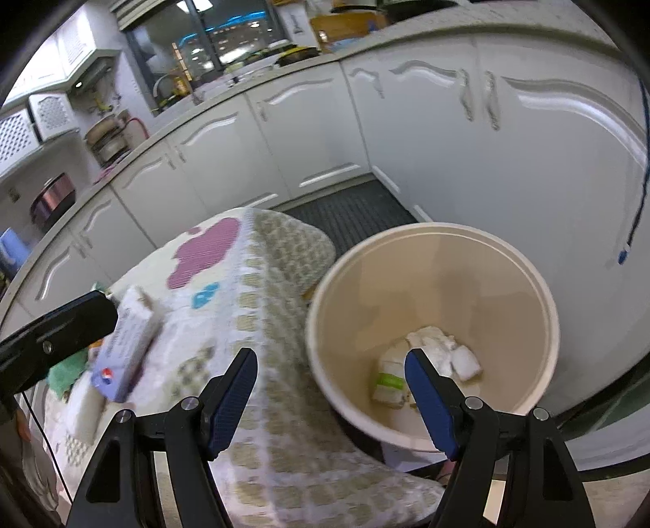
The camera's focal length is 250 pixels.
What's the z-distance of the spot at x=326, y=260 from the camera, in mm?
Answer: 518mm.
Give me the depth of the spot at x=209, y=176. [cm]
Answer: 111.4cm.
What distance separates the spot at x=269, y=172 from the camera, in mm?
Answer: 1185mm.
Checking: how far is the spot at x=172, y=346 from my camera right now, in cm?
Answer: 20.5cm.
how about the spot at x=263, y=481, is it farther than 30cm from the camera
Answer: No.
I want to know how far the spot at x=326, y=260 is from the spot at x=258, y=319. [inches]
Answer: 12.9in.
